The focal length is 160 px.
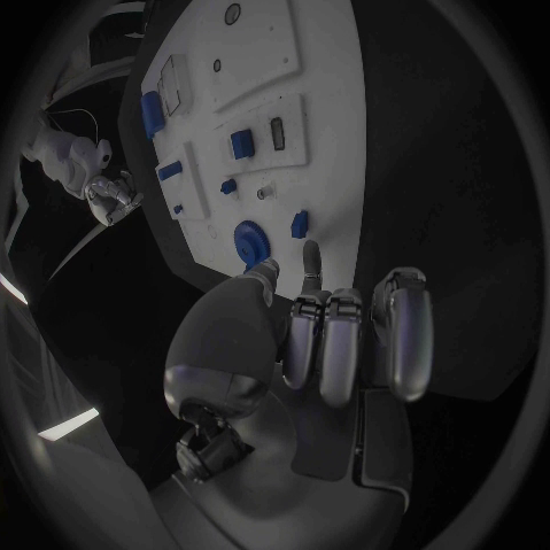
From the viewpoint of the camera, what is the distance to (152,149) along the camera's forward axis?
0.784 feet

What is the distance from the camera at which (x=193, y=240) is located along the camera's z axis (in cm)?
32.2

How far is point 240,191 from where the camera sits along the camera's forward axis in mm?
183

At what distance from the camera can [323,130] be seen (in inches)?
4.01

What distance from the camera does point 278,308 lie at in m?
0.28

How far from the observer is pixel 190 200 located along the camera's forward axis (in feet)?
0.75

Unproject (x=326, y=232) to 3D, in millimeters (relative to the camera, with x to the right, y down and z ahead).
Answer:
(51, -34, 149)

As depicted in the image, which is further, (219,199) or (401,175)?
(219,199)

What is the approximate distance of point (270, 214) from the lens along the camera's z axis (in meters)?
0.18

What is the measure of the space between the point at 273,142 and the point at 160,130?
0.748 ft

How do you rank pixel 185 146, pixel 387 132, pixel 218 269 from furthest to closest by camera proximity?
pixel 218 269, pixel 185 146, pixel 387 132

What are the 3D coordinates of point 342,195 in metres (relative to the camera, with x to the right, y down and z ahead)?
(0.059, -0.055, 0.122)

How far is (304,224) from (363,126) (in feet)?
0.28

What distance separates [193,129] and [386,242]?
25.9 cm

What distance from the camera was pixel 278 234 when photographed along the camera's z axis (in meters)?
0.19

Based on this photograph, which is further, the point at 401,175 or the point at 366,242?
the point at 366,242

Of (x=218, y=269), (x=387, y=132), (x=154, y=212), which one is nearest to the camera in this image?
(x=387, y=132)

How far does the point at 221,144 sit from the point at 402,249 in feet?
0.68

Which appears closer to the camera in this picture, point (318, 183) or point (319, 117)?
point (319, 117)

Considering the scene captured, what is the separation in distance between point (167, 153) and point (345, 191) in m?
0.30

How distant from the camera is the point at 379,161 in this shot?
0.09 meters

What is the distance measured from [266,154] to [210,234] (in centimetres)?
18.0

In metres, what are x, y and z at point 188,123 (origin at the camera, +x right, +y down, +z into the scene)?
(-0.122, -0.171, 0.161)
